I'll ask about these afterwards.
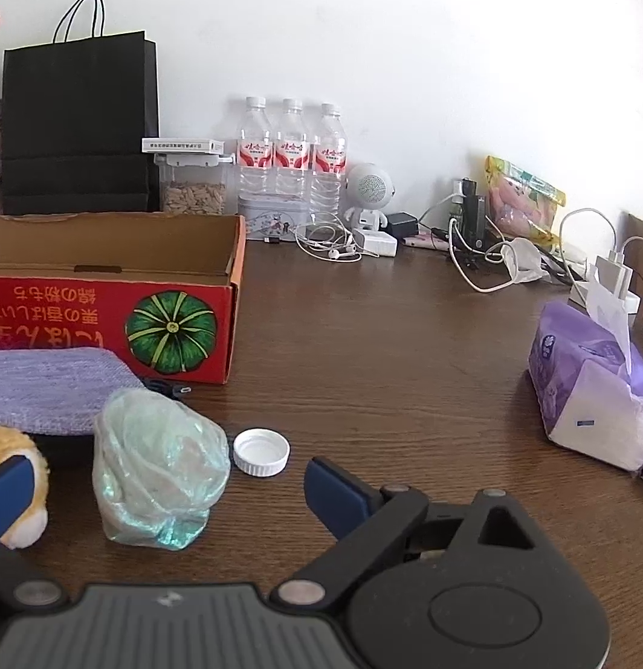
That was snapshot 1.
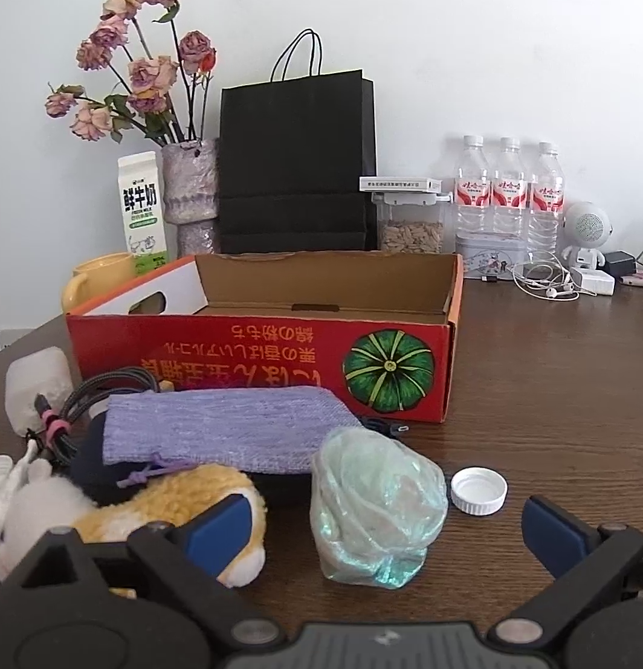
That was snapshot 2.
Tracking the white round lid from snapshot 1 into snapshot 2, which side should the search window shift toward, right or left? Right.
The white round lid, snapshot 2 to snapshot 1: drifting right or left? Left.
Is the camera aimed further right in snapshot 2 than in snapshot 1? No.
